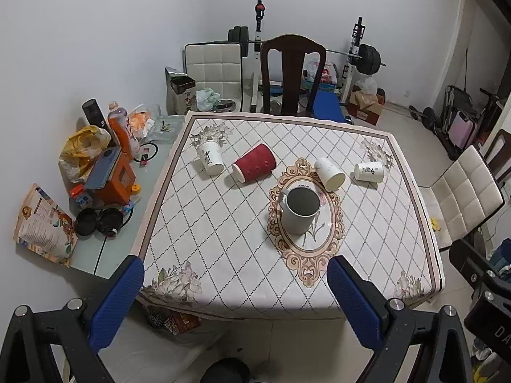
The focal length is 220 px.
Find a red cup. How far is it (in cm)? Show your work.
Location: (257, 162)
Edges: (236, 177), (272, 153)
Span in the image = √((272 − 236)² + (177 − 153)²) = 43 px
Real span ≈ 12.3 cm
Depth = focal length × real span / span in the image = 220 × 12.3 / 43 = 62.9 cm
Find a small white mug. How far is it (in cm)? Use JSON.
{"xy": [332, 175], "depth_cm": 58.1}
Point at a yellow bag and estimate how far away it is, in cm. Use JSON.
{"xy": [86, 144], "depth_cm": 55.7}
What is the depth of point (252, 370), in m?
0.82
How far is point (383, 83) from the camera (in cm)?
208.0
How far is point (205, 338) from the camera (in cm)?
63.3
